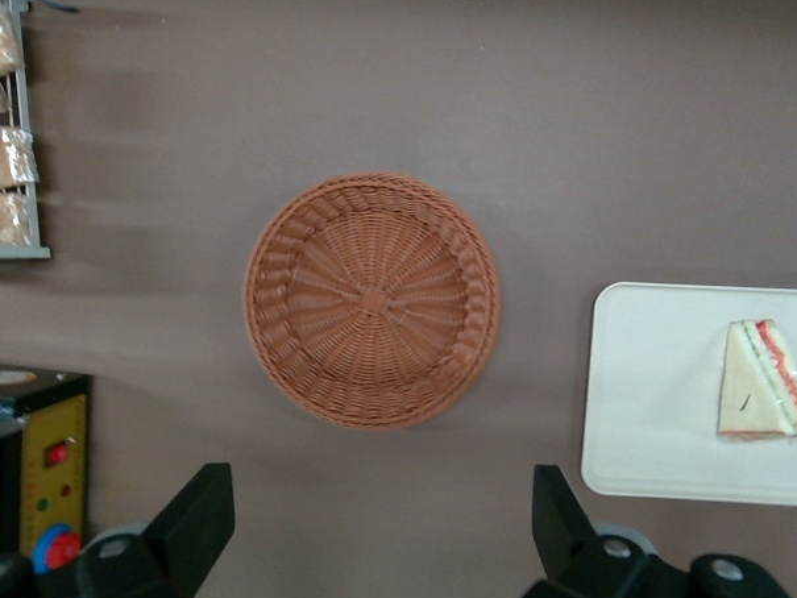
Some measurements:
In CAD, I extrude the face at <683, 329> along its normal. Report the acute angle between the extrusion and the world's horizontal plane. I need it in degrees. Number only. 89
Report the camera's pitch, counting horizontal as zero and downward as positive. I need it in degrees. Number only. 83
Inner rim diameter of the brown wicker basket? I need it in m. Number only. 0.27
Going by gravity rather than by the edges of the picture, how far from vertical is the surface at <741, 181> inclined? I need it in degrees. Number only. 90
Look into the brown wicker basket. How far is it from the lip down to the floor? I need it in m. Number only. 0.04
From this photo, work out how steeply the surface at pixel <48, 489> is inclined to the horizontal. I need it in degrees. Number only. 89
